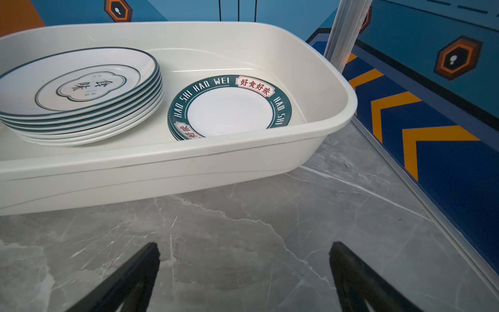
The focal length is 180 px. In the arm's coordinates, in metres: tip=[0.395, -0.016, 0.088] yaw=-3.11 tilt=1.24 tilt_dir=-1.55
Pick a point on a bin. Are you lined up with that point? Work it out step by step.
Bin: at (189, 162)
Spot straight below the gripper: (239, 281)
Offset right in the image ≈ -0.041 m
Offset up in the image ≈ 0.061 m
Image right, in the arm's axes = (cos(yaw), sin(yaw)) = (cos(-3.11), sin(-3.11)) = (-1.000, -0.032)
Image up, in the arm's axes = (-sin(yaw), cos(yaw)) = (0.032, -1.000)
Move = offset right × image right + offset up × image up = -0.041 × (-1.000, -0.032) + 0.061 × (0.032, -1.000) = (0.043, -0.060) m
Target = tip + move = (0.395, -0.016) + (0.043, -0.060) = (0.438, -0.076) m
Length of the move = √(0.043² + (-0.060)²) = 0.074 m
Lined up (within 0.02 m)? 0.074 ≥ 0.02, so no
